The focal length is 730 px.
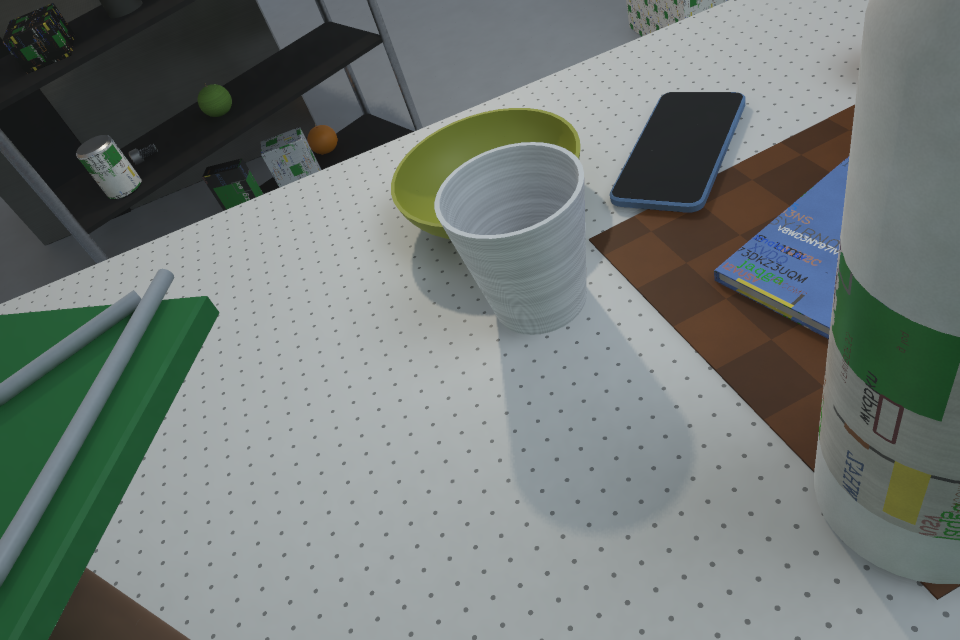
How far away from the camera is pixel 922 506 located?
27.2 centimetres

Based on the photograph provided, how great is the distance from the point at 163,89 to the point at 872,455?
6.390 ft

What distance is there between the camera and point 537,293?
434 mm

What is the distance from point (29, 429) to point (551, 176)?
1.134 feet

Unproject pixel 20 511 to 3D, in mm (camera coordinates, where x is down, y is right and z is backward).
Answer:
(36, -87, -139)

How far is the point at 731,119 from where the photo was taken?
1.816 feet

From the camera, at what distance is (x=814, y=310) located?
0.410m

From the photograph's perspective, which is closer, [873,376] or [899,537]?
[873,376]

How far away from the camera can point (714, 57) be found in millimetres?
638

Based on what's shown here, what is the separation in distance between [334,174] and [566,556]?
437 mm

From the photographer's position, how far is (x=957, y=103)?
0.167m

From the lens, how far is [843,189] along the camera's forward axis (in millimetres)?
469

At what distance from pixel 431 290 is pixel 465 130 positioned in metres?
0.156

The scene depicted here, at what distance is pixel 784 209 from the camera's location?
48.4 centimetres

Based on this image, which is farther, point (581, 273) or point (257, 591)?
point (581, 273)

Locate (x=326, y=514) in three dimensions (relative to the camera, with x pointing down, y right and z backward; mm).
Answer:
(111, -88, -416)
